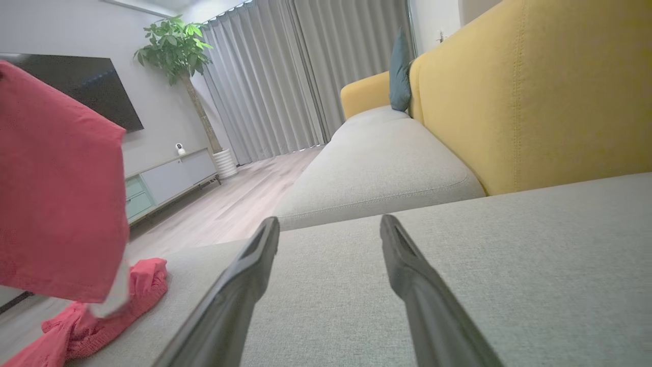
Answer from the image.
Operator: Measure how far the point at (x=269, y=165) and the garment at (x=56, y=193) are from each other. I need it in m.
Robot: 3.336
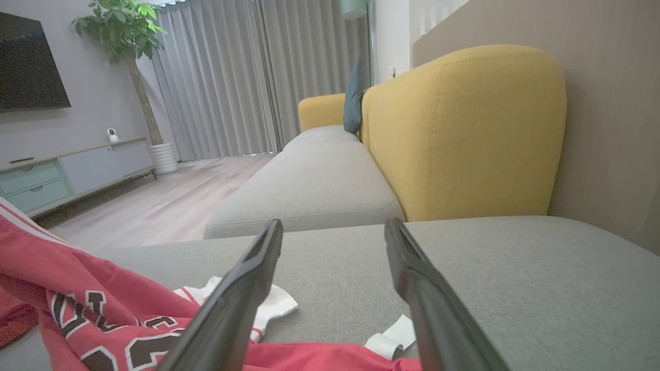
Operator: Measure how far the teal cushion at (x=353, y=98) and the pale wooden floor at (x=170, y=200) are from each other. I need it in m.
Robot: 1.679
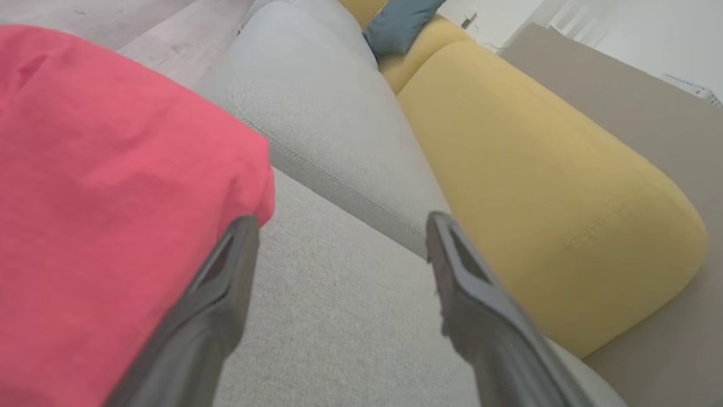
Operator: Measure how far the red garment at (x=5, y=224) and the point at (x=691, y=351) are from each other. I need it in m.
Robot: 1.014
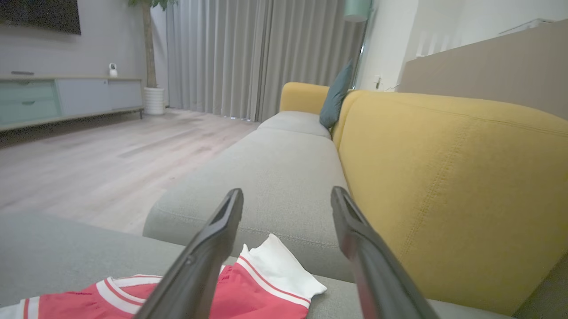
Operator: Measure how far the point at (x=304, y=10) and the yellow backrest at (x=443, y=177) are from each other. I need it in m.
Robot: 3.538
